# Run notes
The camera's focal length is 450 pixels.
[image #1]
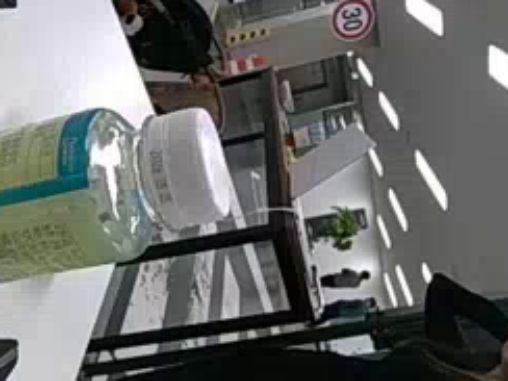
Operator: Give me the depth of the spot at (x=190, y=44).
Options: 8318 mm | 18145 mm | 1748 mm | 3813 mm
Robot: 1748 mm
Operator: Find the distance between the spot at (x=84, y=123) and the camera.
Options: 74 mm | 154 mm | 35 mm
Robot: 154 mm
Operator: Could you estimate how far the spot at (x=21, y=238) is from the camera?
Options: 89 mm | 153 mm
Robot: 153 mm
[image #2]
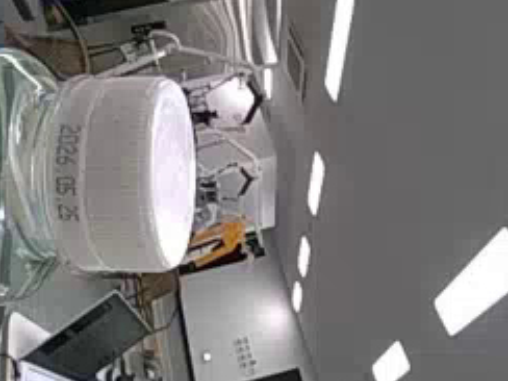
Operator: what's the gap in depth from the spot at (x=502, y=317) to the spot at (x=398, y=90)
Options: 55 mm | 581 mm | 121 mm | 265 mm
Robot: 581 mm
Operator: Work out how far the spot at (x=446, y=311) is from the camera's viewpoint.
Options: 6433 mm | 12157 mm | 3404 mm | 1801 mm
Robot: 3404 mm
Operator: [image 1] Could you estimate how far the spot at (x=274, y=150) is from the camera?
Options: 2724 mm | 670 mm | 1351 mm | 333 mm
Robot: 1351 mm
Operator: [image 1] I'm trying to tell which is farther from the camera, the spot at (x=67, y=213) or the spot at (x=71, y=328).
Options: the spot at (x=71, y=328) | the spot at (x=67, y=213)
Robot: the spot at (x=71, y=328)
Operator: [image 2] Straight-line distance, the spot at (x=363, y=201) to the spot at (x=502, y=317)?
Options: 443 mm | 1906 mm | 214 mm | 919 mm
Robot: 1906 mm
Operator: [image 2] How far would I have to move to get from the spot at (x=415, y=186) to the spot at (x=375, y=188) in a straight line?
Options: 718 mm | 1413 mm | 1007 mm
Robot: 718 mm
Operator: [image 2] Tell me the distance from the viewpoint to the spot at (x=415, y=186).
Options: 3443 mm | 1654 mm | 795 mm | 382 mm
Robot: 3443 mm
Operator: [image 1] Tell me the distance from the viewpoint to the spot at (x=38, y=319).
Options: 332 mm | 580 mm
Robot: 332 mm
